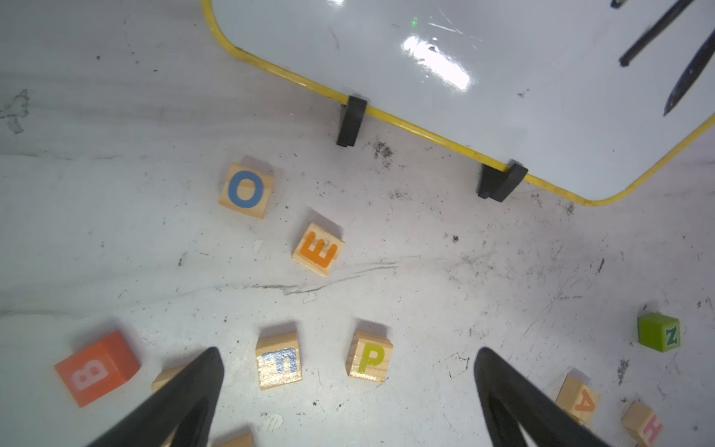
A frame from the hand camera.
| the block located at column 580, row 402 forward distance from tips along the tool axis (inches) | 3 |
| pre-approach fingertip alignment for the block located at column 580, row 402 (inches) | right 9, down 7 |
